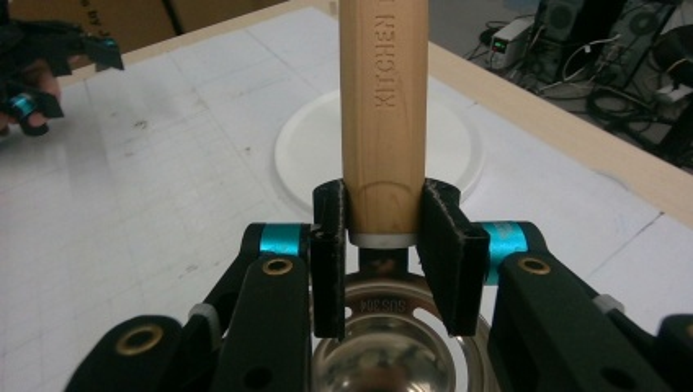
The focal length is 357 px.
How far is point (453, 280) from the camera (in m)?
0.077
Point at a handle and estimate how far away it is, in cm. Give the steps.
Location: (384, 106)
Endpoints: (342, 124), (425, 124)
Size in the image = 425 - 342 = 83 px
True size ≈ 2.4 cm
Distance from the camera = focal length · true size / size in the image = 357 · 2.4 / 83 = 10.3 cm
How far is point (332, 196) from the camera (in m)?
0.094
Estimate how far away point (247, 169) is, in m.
0.361
